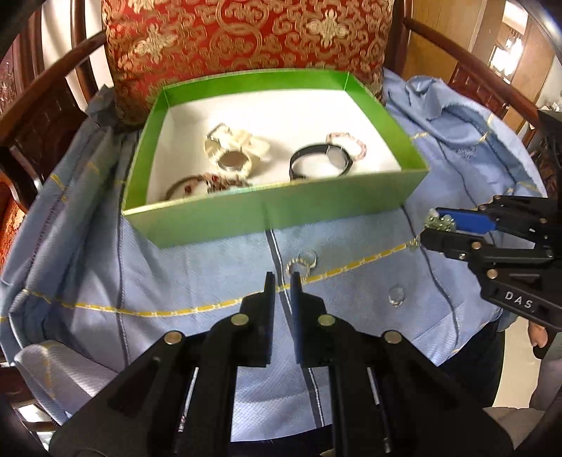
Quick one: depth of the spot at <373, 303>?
The depth is 17.7 cm.
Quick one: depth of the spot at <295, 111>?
The depth is 29.4 cm.
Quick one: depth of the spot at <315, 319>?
The depth is 8.1 cm.
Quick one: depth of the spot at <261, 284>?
The depth is 18.4 cm.
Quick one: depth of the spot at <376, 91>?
The depth is 30.4 cm.
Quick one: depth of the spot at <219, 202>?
The depth is 14.9 cm.
